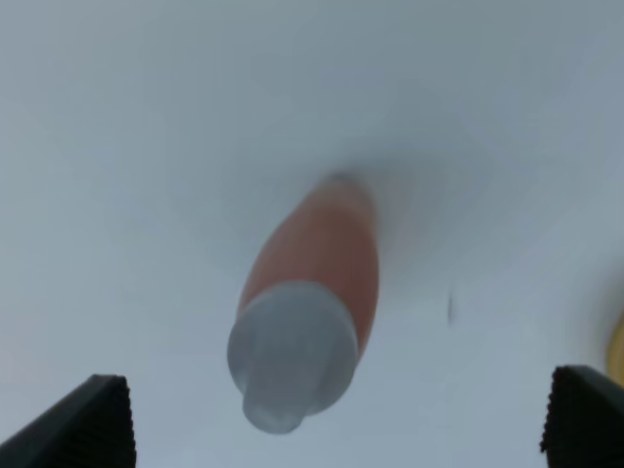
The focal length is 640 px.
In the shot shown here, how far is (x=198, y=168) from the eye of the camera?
0.254m

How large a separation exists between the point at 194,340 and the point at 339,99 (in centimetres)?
11.5

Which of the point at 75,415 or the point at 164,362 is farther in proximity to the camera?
the point at 164,362

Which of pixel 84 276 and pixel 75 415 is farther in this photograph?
pixel 84 276

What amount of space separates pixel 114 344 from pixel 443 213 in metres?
0.145

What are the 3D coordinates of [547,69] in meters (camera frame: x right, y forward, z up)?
(0.086, 0.235, 0.060)

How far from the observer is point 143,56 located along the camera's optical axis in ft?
0.817

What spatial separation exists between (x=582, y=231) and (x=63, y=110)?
20.6cm

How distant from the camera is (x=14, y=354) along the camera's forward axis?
0.901 ft

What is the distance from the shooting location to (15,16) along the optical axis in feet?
0.824

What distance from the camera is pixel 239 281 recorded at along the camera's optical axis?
260mm

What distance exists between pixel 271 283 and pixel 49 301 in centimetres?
14.8

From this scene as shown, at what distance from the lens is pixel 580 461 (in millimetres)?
108

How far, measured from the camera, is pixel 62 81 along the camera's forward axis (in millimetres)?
254

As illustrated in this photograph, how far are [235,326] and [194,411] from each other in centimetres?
13.0

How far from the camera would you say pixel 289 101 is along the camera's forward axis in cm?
24.6

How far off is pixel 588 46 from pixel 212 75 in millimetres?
139

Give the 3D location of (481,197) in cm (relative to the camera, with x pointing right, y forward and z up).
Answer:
(6.5, 24.4, 1.4)

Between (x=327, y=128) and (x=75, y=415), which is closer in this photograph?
(x=75, y=415)

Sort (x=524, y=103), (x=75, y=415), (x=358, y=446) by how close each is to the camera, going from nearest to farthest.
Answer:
(x=75, y=415) < (x=524, y=103) < (x=358, y=446)

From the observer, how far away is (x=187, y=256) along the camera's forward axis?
26.0cm

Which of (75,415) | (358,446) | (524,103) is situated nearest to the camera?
(75,415)

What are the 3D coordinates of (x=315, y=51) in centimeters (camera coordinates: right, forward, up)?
(0.1, 24.2, 6.9)
